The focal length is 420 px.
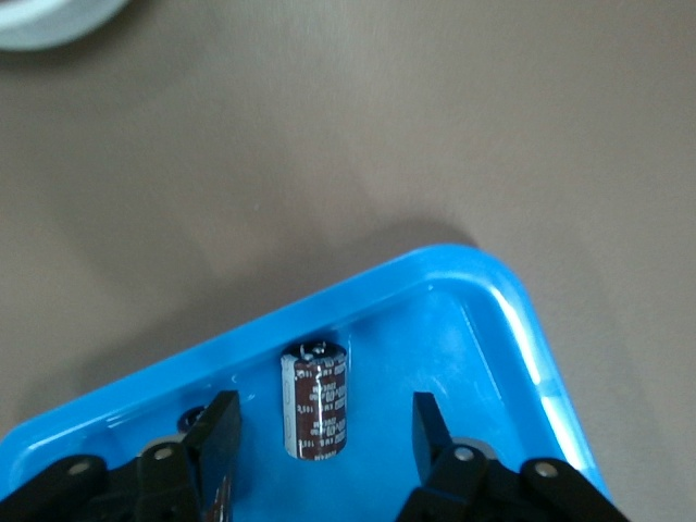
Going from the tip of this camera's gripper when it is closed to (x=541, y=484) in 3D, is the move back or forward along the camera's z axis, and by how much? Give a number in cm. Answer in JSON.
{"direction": "back", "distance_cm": 6.6}

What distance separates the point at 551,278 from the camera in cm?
19.6

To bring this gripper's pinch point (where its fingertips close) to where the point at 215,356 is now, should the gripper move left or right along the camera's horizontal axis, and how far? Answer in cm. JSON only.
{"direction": "left", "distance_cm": 4.7}

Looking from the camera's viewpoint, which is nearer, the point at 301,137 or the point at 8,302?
the point at 301,137

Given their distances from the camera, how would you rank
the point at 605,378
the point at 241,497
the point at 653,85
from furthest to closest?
the point at 241,497 > the point at 605,378 > the point at 653,85

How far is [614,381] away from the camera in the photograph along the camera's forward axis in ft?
0.662

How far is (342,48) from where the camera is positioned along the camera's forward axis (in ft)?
0.608

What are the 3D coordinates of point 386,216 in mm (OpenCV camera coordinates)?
(16, -23, 196)

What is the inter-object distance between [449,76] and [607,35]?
68 mm

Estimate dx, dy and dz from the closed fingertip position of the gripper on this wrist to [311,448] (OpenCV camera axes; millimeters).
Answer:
(-7, 18, 20)

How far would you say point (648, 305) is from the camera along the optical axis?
0.195 m

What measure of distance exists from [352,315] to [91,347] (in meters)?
0.142

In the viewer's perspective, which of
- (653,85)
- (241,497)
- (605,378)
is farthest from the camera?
(241,497)

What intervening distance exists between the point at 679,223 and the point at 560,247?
0.053 m

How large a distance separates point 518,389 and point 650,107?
0.137 metres

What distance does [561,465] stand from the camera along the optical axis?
104 mm

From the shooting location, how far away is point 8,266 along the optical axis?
21.1 cm

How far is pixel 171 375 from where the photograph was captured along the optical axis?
0.179 m

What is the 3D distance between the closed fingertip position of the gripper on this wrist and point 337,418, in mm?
23

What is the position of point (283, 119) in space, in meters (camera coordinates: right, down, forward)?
(-0.031, -0.067, 0.192)

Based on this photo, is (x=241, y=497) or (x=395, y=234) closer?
(x=395, y=234)

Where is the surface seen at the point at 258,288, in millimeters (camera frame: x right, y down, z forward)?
(-45, 11, 205)

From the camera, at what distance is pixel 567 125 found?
0.185 metres

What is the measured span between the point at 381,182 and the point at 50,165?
159 millimetres

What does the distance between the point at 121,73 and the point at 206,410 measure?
0.516ft

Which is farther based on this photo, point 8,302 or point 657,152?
point 8,302

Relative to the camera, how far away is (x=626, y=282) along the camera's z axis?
0.194 metres
